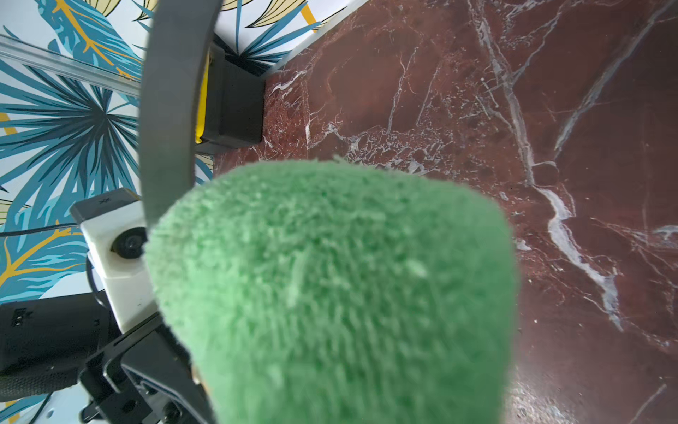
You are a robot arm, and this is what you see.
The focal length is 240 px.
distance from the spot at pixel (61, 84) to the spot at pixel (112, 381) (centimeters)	78.8
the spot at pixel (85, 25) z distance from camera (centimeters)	47.9
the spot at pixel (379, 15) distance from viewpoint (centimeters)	35.0
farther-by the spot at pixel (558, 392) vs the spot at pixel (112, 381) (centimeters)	7.0
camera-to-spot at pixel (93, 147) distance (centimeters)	61.4
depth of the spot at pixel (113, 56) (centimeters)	56.2
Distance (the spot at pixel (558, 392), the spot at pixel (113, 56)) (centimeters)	93.4
